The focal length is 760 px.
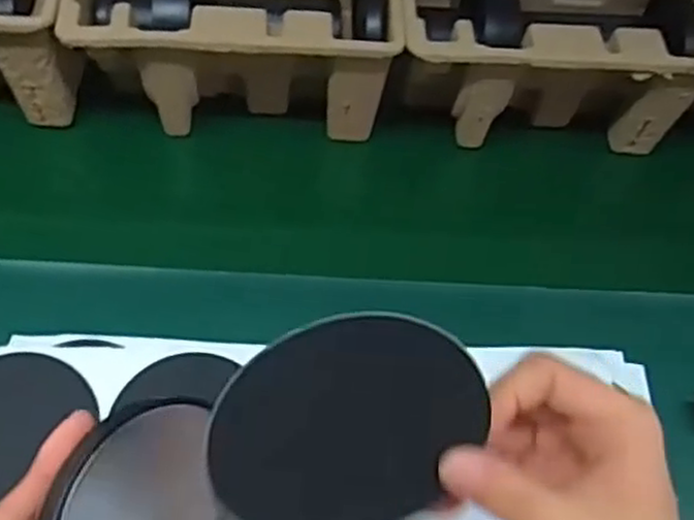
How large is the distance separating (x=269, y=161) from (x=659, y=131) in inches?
11.98

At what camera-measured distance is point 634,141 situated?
0.603 meters

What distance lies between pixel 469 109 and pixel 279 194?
165 millimetres

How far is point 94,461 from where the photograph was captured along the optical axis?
10.25 inches

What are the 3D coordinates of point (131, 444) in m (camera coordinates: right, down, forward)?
(-0.077, 0.066, 0.272)

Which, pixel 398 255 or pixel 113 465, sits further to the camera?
pixel 398 255

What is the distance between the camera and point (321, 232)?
0.620 m

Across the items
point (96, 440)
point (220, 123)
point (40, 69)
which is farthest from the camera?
point (220, 123)

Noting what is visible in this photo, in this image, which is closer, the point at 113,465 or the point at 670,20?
the point at 113,465

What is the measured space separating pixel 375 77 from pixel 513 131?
0.449ft

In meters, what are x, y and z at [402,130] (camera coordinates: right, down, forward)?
(0.044, -0.104, 0.611)

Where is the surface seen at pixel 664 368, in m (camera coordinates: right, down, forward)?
(0.206, 0.071, 0.496)

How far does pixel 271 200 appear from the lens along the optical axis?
0.616m

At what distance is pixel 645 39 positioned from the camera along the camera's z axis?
53.1cm

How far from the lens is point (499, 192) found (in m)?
0.607

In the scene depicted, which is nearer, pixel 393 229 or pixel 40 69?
pixel 40 69

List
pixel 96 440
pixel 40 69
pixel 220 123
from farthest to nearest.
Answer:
pixel 220 123 → pixel 40 69 → pixel 96 440

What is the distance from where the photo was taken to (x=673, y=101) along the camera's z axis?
56.6cm

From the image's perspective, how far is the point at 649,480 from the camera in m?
0.273

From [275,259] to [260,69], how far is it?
0.502ft

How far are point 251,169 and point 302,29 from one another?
0.449 feet

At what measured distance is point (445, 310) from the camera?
1.758 ft

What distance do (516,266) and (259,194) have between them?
217mm
